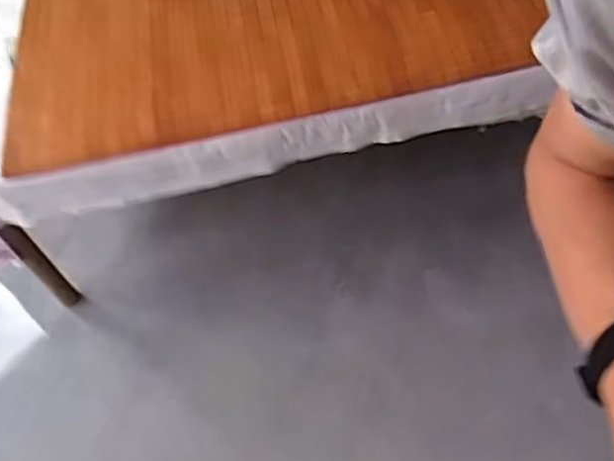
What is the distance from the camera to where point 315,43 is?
1563 millimetres

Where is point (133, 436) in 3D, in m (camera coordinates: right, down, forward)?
(-0.383, 0.459, 1.655)

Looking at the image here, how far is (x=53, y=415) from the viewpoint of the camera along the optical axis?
1.684 m

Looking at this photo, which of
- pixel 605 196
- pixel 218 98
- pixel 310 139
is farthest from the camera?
pixel 218 98

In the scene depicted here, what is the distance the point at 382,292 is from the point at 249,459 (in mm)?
474

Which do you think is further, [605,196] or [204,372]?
[204,372]

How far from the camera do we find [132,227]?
6.162ft

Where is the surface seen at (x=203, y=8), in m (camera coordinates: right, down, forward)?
(-0.239, -0.515, 1.660)

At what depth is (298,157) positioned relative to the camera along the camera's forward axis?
1454mm

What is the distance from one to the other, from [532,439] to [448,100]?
0.722 m

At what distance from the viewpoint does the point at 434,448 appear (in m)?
1.528

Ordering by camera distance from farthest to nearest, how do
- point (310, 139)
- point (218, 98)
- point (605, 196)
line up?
point (218, 98)
point (310, 139)
point (605, 196)

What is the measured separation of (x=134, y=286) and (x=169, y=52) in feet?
2.081

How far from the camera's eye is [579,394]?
4.788 feet

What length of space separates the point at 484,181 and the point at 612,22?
60.42 inches

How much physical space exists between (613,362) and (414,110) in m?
1.059

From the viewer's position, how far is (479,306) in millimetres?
1629

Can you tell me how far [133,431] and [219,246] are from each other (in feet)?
1.725

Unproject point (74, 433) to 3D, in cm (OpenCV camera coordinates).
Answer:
(-51.2, 44.9, 165.2)

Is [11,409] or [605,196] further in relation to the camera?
[11,409]

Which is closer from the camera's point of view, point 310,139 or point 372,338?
point 310,139

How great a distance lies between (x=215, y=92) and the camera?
1587 mm

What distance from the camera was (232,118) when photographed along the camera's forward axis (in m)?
1.562
